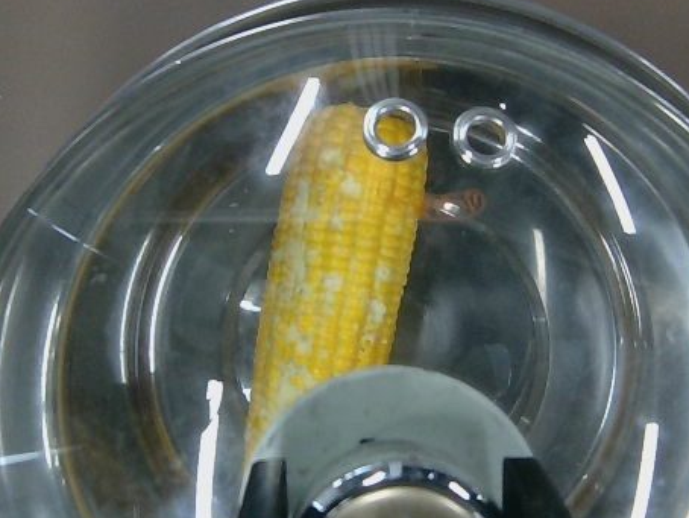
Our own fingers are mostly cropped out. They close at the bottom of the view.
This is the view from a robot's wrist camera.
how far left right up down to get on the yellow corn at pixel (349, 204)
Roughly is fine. Left: 10 mm and up: 65 mm.
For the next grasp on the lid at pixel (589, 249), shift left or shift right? Right.
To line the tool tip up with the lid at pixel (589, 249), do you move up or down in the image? Up.
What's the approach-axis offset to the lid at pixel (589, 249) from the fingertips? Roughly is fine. Around 96 mm.
